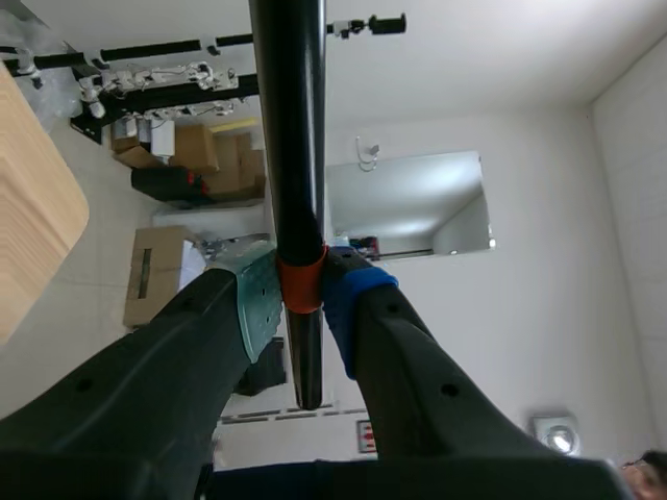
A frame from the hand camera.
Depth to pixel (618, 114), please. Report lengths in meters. About 1.985 meters.
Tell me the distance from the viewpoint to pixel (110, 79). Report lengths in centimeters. About 146.6 centimeters.
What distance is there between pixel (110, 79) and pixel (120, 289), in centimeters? About 83.1 centimeters.
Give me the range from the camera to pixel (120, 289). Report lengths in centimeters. About 171.3 centimeters.
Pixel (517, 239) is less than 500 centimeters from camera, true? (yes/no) Yes.
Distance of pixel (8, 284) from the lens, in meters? About 0.379 meters.
